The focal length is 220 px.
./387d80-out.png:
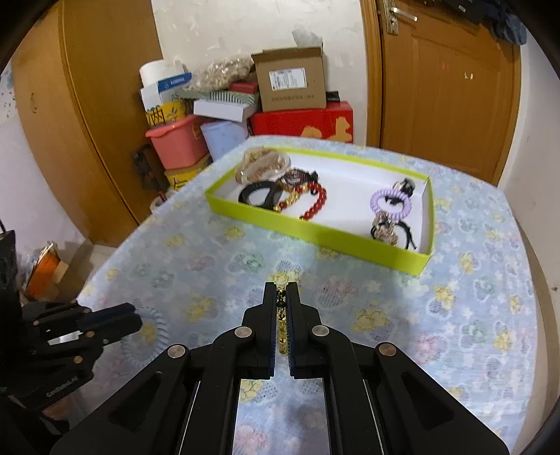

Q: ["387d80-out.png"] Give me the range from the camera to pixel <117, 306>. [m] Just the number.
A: 0.140
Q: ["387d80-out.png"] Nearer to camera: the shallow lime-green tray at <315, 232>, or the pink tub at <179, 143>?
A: shallow lime-green tray
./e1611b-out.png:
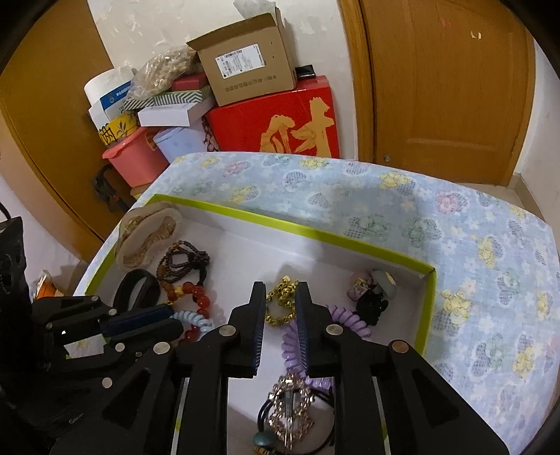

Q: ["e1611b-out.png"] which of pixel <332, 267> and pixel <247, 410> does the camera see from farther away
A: pixel <332, 267>
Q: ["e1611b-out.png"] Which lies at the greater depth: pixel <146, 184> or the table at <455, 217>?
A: pixel <146, 184>
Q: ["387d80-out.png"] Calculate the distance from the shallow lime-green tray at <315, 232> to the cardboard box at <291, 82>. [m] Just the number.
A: 0.697
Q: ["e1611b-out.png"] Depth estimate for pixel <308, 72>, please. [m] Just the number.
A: 0.565
